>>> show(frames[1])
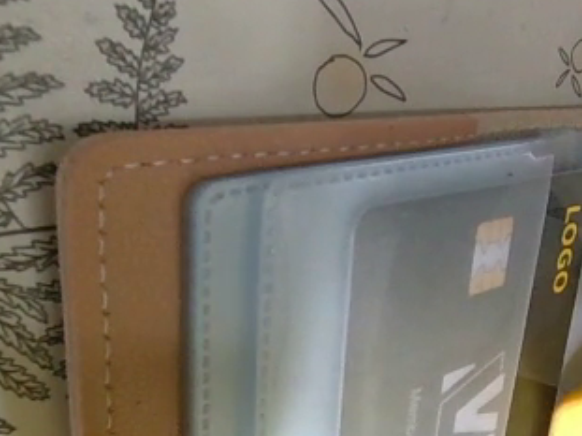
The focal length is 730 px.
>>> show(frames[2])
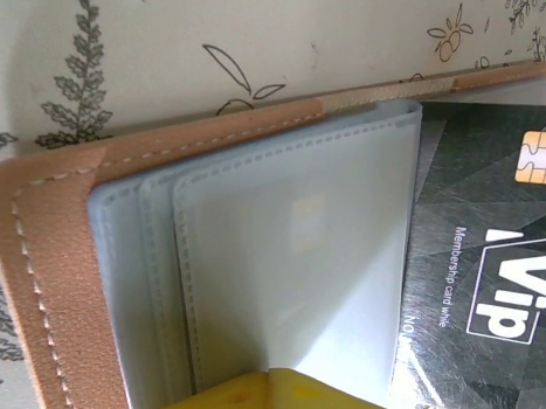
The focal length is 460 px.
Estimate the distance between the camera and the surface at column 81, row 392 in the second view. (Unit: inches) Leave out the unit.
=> 2.7
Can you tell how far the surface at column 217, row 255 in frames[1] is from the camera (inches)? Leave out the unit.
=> 3.2
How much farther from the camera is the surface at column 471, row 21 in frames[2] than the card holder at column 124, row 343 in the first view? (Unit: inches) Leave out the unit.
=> 1.5
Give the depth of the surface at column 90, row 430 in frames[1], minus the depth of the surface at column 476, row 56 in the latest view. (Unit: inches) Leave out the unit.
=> -1.7
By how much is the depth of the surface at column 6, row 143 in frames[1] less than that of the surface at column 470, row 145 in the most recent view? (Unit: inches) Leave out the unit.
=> 1.0
